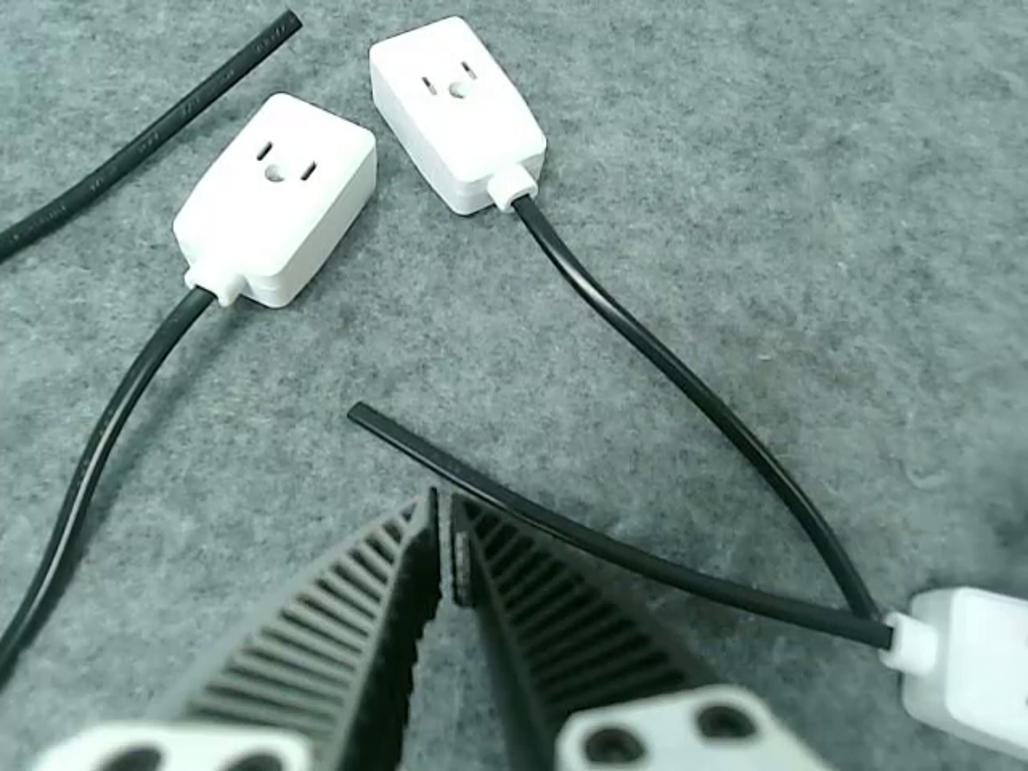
Work out how long the plug at (286,188) is. Measure in millimetres. Digits only.
Answer: 53
Depth reading at the plug at (286,188) in millimetres? Digits only.
Answer: 166
